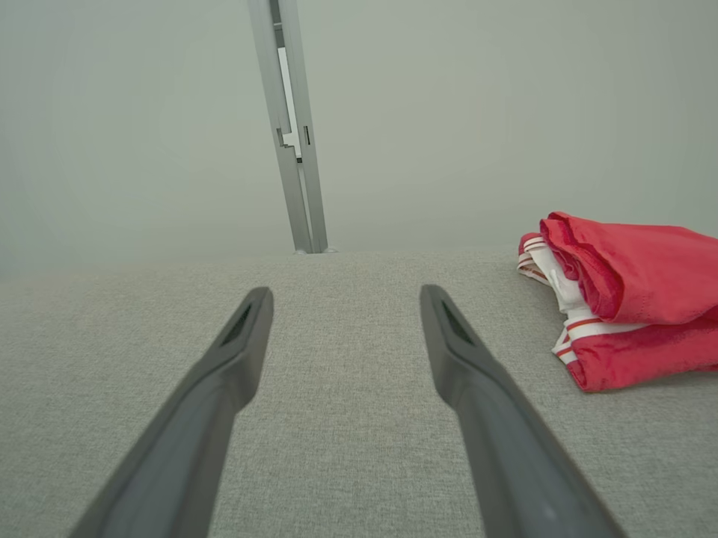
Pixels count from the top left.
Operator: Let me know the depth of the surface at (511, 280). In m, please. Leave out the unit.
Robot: 0.399
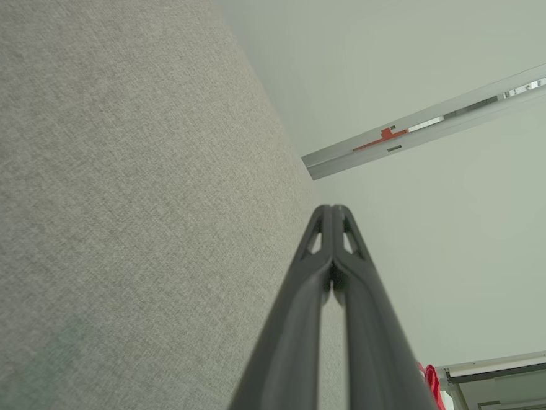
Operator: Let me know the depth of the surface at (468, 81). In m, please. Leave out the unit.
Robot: 0.587
